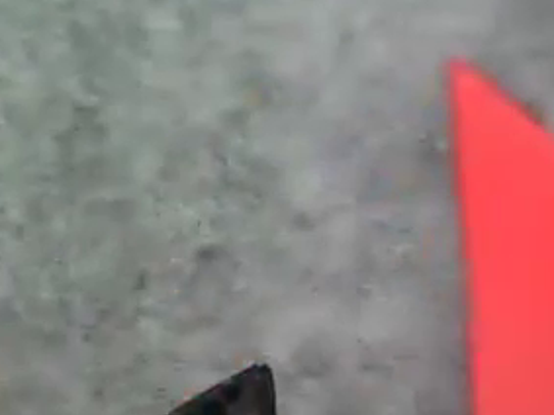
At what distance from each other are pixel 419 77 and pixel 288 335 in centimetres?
4.4

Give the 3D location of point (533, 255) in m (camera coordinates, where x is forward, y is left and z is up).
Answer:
(0.124, -0.037, -0.007)

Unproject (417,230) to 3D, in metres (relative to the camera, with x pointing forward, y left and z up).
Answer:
(0.126, -0.020, -0.003)

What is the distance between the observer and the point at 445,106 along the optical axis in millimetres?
118

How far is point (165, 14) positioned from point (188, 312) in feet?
0.14

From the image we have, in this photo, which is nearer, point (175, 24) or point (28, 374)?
point (175, 24)

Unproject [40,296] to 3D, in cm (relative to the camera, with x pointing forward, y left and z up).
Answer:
(13.5, 3.5, -1.3)

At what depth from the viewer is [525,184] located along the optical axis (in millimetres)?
120

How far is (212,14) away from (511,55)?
39 mm

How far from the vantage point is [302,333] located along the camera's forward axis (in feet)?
0.44

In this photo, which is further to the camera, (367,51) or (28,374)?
(28,374)

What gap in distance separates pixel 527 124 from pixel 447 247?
21 millimetres

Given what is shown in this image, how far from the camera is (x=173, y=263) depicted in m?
0.13

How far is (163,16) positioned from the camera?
0.387 ft

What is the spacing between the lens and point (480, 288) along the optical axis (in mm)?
127

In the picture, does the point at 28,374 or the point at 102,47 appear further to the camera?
the point at 28,374

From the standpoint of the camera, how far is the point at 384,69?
0.385 feet

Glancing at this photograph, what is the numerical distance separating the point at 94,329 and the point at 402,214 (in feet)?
0.16

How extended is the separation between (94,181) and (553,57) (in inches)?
2.55

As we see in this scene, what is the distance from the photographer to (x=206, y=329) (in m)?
0.13

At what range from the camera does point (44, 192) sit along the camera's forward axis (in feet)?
0.42
